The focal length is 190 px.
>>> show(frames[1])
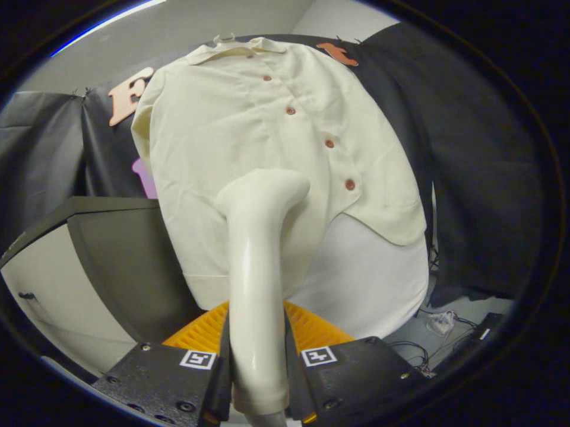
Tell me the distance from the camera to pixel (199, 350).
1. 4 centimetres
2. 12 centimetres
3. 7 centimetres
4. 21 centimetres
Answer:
3.
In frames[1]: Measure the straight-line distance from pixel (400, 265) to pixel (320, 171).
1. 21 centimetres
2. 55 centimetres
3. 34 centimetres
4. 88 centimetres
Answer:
1.
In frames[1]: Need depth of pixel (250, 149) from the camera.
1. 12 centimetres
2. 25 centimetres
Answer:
2.
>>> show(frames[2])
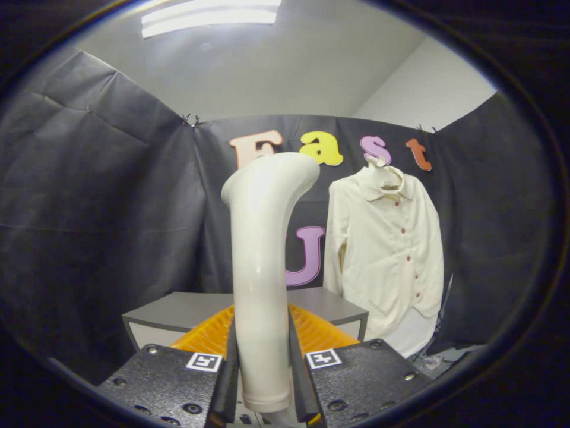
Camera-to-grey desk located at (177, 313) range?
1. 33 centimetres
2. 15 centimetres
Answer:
1.
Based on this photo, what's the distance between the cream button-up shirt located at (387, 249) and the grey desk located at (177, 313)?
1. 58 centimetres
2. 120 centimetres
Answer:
1.
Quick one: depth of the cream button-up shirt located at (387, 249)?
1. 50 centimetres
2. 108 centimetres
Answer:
1.
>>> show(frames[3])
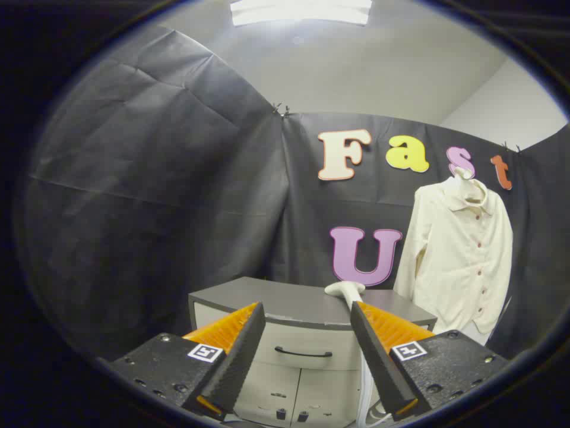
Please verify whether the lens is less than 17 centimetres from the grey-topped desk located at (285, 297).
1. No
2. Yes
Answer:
1.
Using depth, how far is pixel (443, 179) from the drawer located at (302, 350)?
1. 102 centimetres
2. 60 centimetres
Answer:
1.
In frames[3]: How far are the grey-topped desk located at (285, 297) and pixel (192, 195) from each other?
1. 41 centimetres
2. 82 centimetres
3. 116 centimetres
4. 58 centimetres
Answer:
1.
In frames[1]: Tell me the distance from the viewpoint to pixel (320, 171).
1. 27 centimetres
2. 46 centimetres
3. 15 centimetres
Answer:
1.
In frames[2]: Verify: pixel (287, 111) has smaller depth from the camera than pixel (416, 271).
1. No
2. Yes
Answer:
1.
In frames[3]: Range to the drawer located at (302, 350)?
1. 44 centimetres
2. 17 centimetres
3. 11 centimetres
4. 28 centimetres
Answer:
4.
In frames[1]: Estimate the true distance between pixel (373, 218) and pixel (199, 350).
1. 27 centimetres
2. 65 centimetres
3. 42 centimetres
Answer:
1.
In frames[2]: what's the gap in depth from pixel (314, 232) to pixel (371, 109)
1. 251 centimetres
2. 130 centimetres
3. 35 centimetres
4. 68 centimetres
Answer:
2.
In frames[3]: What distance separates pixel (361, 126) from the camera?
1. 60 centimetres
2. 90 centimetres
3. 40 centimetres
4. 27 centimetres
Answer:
2.
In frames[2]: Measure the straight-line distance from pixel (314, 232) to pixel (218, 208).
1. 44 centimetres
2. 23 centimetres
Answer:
1.
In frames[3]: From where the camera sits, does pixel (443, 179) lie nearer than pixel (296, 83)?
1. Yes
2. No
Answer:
1.
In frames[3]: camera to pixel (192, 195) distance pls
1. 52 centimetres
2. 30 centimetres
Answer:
1.
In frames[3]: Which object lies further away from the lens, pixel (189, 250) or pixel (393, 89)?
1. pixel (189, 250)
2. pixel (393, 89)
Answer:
2.
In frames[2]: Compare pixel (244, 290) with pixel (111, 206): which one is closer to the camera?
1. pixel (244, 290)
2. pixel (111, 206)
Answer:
1.
